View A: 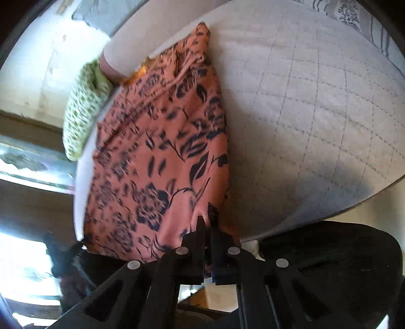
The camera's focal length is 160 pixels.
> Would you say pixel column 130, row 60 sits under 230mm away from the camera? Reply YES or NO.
NO.
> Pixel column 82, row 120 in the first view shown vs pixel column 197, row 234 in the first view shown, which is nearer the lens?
pixel column 197, row 234 in the first view shown
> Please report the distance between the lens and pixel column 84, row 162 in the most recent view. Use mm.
672
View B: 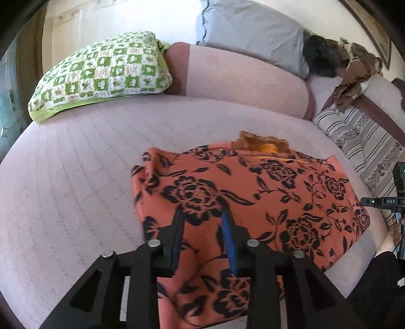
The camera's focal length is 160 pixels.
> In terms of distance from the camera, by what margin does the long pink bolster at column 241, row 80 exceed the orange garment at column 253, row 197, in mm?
333
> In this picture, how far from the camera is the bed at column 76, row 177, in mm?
195
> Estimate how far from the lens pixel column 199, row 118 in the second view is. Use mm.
397
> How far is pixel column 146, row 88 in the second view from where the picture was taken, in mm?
402
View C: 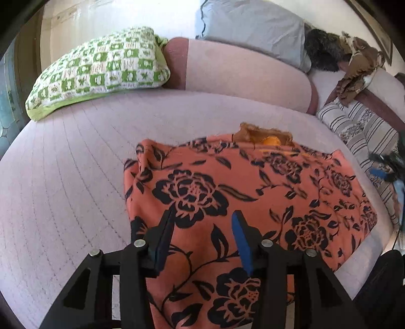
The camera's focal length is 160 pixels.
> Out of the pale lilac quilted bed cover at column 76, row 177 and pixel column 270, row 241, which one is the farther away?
pale lilac quilted bed cover at column 76, row 177
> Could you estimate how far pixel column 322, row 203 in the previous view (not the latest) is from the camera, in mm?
218
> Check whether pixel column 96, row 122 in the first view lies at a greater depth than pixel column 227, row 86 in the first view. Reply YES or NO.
YES.
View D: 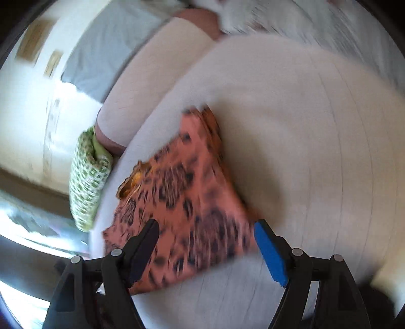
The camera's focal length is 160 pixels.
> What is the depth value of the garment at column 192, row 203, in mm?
211
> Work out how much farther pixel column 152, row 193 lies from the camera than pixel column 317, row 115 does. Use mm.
149
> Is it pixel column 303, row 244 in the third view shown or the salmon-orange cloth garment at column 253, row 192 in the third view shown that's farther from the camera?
salmon-orange cloth garment at column 253, row 192 in the third view shown
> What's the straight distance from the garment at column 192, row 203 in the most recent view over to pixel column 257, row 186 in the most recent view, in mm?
89
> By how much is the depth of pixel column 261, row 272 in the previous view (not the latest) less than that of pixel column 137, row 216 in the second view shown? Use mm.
117
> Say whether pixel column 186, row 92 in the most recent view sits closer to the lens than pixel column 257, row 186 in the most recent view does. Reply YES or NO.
NO.
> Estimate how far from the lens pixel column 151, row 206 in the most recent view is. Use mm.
283
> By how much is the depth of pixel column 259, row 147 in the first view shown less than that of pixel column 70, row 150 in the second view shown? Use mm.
78
